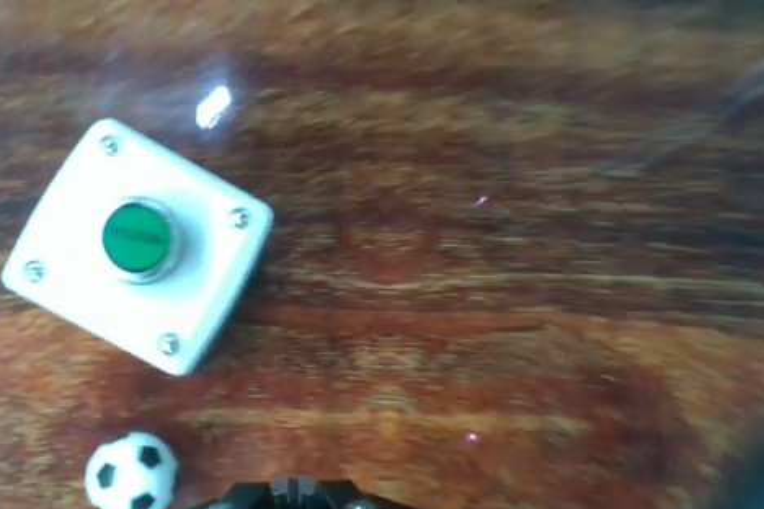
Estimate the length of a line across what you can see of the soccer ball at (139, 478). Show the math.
Actual span ≈ 3.5 cm
Edges: (85, 478), (175, 478)
Apparent span = 175 - 85 = 90 px
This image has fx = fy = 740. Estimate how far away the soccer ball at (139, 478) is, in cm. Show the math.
Distance from the camera = focal length × actual span / apparent span = 740 × 3.5 / 90 = 28.8 cm
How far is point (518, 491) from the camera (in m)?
0.338
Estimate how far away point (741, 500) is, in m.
0.348
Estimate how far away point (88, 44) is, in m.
0.341
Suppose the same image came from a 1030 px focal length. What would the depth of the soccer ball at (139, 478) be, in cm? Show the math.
Distance from the camera = focal length × actual span / apparent span = 1030 × 3.5 / 90 = 40.1 cm
